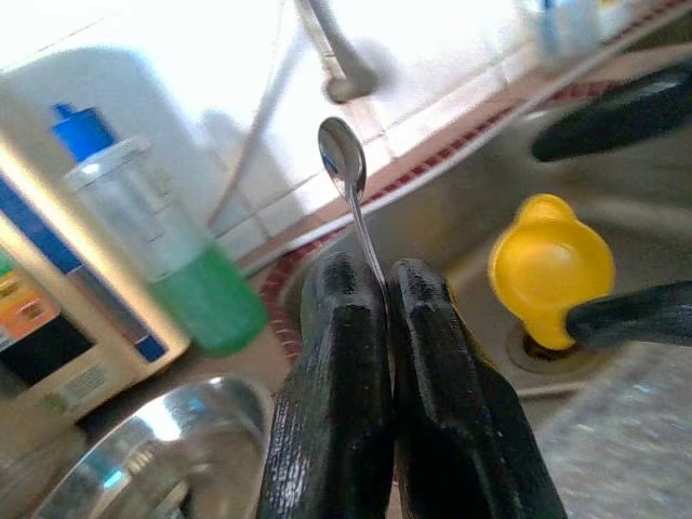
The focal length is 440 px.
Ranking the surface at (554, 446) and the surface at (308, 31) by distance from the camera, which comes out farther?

the surface at (308, 31)

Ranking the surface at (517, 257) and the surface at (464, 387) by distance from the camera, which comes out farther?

the surface at (517, 257)

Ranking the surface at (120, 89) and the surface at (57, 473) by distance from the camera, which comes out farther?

the surface at (120, 89)

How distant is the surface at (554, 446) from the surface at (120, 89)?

0.47 meters

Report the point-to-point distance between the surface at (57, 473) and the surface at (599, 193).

0.58 meters

